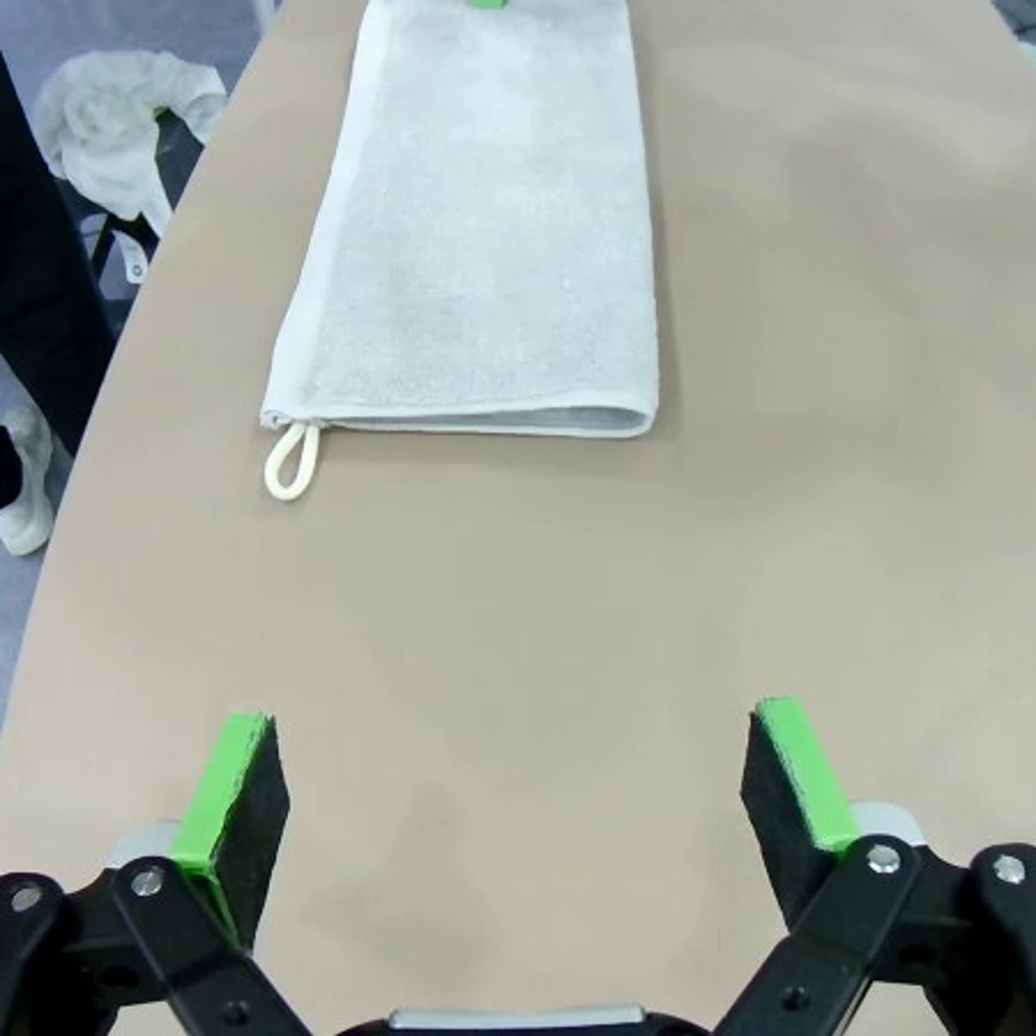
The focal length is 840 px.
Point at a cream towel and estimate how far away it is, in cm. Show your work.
Location: (482, 208)
Opposite edges: (310, 236), (651, 218)
Size in pixels = √((651 - 310)² + (236 - 218)²) = 341 px
Real size ≈ 18.0 cm
Distance = focal length · real size / size in pixels = 840 · 18.0 / 341 = 44.3 cm
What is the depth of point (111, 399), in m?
0.379
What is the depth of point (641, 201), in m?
0.425
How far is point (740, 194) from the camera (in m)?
0.430
